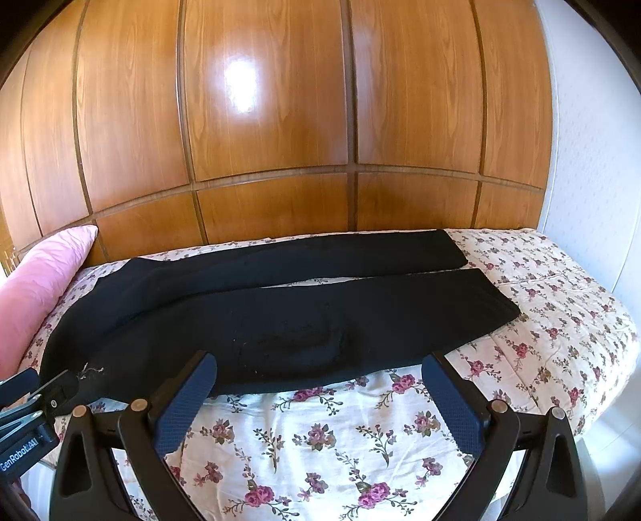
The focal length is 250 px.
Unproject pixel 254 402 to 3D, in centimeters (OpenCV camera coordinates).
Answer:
(-6.9, 13.5, 24.0)

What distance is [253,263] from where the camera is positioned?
1.352ft

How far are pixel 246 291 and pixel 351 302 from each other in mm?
169

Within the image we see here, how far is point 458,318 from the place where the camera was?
12.42 inches

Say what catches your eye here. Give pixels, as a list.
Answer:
- white wall [593,160]

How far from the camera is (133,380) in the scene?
9.36 inches

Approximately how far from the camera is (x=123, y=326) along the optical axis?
1.081ft

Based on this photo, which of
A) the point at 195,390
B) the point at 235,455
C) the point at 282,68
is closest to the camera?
the point at 195,390

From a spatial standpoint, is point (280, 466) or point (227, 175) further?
point (227, 175)

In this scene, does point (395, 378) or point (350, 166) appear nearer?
point (395, 378)

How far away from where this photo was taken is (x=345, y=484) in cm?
16.2

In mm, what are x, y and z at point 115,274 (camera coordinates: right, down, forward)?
(-465, -10, 428)

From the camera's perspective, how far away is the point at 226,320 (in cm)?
34.3

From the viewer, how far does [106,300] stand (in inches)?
13.11

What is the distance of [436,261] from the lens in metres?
0.444

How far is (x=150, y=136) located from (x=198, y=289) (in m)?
0.441

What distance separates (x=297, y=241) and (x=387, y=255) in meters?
0.172

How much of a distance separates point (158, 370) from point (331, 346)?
232 millimetres
